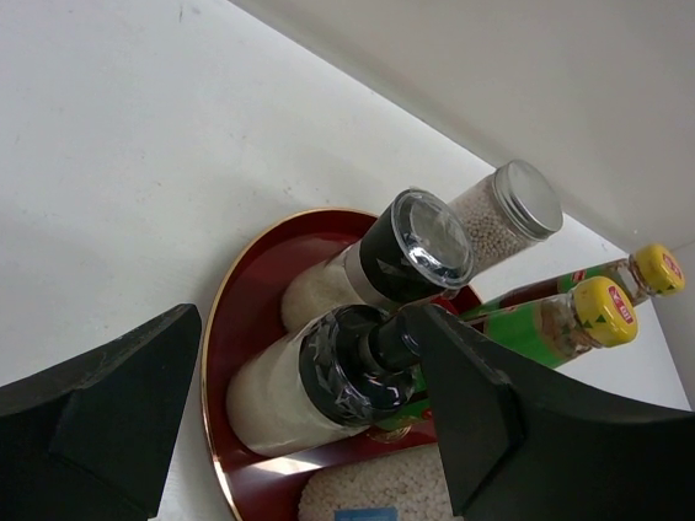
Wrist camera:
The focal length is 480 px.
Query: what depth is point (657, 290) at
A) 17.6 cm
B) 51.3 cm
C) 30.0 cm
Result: C)
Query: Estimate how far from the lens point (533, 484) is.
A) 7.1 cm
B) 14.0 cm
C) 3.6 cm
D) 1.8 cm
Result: A)
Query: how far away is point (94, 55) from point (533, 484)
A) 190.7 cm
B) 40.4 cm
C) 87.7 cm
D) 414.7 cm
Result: B)
